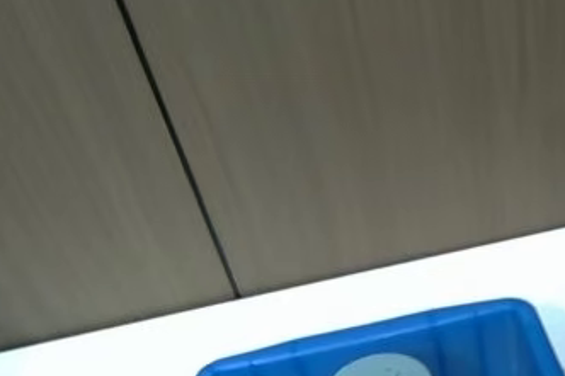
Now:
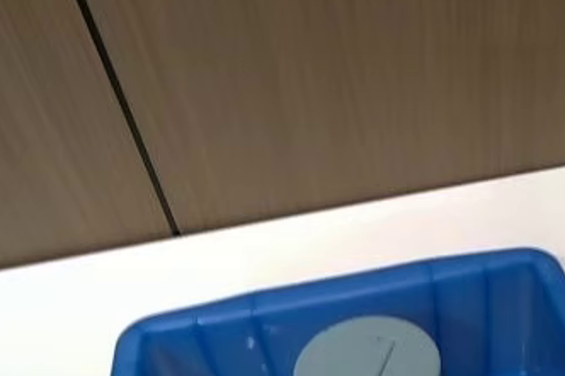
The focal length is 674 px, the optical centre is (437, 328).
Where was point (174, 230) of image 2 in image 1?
[236, 293]
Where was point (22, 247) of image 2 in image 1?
[116, 310]
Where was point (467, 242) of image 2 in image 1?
[477, 295]
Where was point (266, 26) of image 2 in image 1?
[307, 128]
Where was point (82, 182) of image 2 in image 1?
[163, 257]
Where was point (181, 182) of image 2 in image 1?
[241, 254]
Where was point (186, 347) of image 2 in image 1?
out of view
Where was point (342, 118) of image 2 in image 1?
[371, 196]
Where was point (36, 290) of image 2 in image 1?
[127, 344]
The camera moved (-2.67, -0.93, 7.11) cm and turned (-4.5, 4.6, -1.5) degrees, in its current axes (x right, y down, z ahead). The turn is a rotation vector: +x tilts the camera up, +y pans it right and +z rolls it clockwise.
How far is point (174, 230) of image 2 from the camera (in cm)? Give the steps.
Match in image 1: (236, 293)
Lens distortion: small
Without the rotation = (236, 293) rotated by (4.5, -4.6, 1.5) degrees = (175, 232)
Shift in y = 232 - 230 = 2 px, too small to triangulate
Estimated depth ≈ 42.1 cm
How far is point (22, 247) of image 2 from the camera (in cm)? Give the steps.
Match in image 1: (116, 310)
Lens distortion: small
Without the rotation = (116, 310) rotated by (4.5, -4.6, 1.5) degrees = (46, 245)
Shift in x = 46 - 22 = 24 px
Pixels from centre = 46 - 437 = -391 px
Depth = (focal length × move right - pixels from centre × move ahead) / shift = (674 × (-2.67) - (-391) × 7.11) / 24 = (-1799.58 - (-2780.01)) / 24 = 980.43 / 24 = 40.9 cm
